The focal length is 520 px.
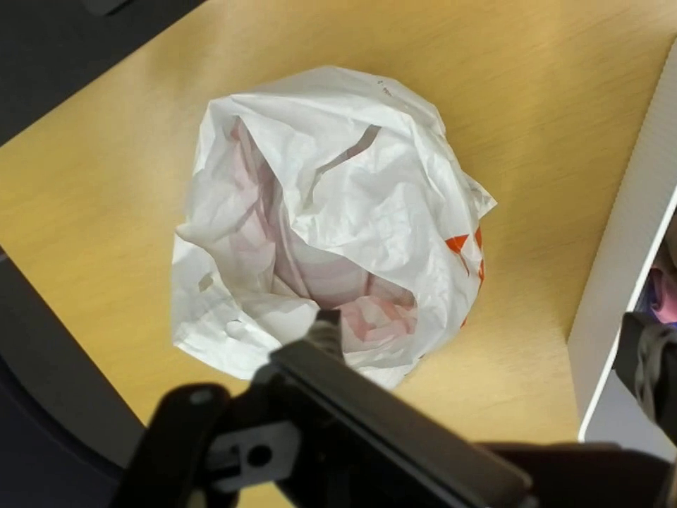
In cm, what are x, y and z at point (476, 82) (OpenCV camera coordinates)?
(14.0, -17.5, 51.6)

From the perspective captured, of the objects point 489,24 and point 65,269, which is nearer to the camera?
point 489,24

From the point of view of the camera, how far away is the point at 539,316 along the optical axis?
605mm

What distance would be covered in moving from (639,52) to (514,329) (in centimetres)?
32.9

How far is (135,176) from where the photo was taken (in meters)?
0.670

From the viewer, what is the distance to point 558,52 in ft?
1.590

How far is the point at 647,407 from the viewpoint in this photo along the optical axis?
14.0 centimetres

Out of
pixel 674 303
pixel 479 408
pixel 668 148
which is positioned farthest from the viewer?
pixel 479 408

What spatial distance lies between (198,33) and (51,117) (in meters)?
0.229

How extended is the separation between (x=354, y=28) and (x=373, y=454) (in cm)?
51.4

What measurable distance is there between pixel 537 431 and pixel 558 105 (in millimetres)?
428

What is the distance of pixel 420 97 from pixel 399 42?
0.069 meters

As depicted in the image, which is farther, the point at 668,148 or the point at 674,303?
the point at 674,303

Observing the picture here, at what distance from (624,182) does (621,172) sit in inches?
0.70

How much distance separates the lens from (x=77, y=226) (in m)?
0.727

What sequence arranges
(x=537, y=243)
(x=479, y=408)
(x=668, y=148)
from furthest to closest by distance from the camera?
1. (x=479, y=408)
2. (x=537, y=243)
3. (x=668, y=148)

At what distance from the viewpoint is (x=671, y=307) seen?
48.6 centimetres

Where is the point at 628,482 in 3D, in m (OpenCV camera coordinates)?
(0.047, 0.037, 0.081)

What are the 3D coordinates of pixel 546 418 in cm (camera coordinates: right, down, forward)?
(27.6, 21.9, 66.4)

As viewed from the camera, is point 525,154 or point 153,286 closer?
point 525,154

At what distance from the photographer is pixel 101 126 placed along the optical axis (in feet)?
2.140

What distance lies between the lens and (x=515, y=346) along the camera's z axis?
63.1 centimetres

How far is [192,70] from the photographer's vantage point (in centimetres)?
59.2
